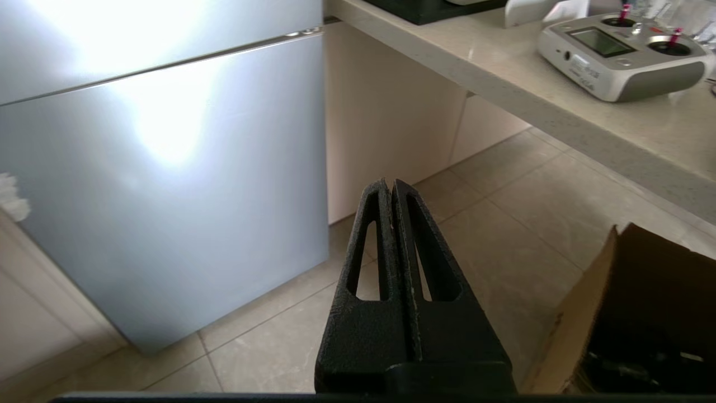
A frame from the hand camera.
The estimated depth of the cardboard box at <643, 313> from the camera is 1032 millimetres.
From the camera's viewpoint, the farther of pixel <635, 160> and the floor at <503, 223> is the floor at <503, 223>.
The distance between the lens and pixel <271, 366> is 1009 millimetres.
The Euclidean distance from the floor at <503, 223> to the cardboard box at <643, 313> measures 508 millimetres.
Measured from the camera, pixel <203, 379> is 983 millimetres away.
Pixel <584, 99> sits 458 millimetres from the camera.
The distance from pixel <216, 226> to pixel <271, 366> is 436 millimetres.
The actual distance between pixel <639, 98> and pixel <635, 160> is close to 104 millimetres.
